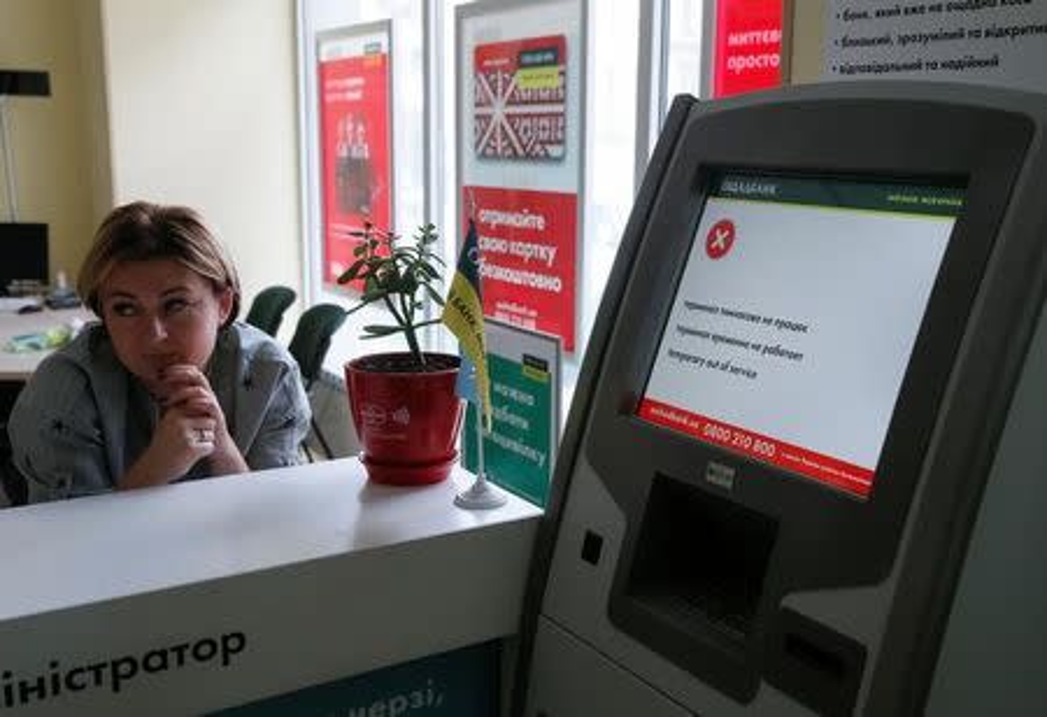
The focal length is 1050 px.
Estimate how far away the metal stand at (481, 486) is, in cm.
120.8
